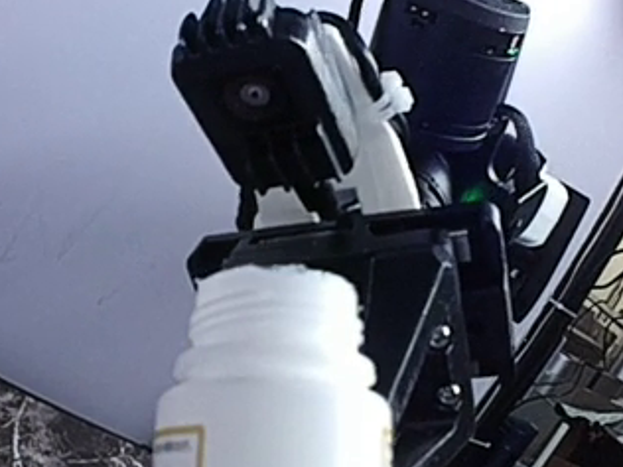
Pick the nearer of pixel 560,233 and pixel 148,42. Answer in a sentence.
Answer: Pixel 560,233 is nearer.
how far away is pixel 131,79 from the camera in this shot
Give it in millimetres. Answer in a sentence.
Answer: It's 670 millimetres away.
What's the as-the-crow-flies distance from pixel 560,233 to pixel 612,438, in millimetres? Tell me briefly.
Answer: About 3474 millimetres apart.
Give the depth of pixel 154,318 relative to the camera. Give it in millimetres. Answer in a sentence.
Answer: Pixel 154,318 sits about 745 millimetres away.
Work out how far pixel 186,62 is from the camera's viewpoint. Give it in millimetres. Tell me briefly.
Answer: About 154 millimetres.
